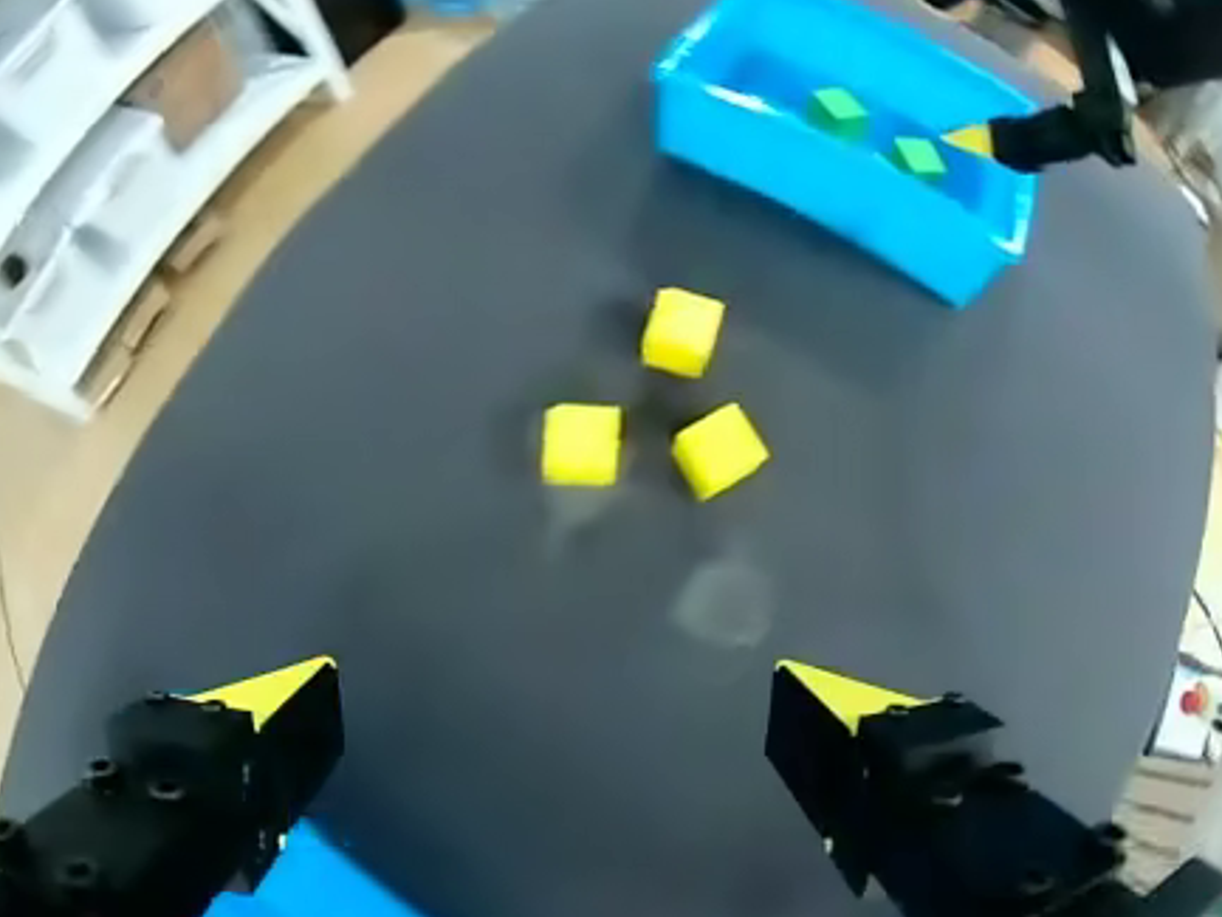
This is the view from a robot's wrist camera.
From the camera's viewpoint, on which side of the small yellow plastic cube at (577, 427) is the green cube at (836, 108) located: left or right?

Right

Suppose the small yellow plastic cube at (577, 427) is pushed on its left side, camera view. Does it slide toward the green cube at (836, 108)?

Yes

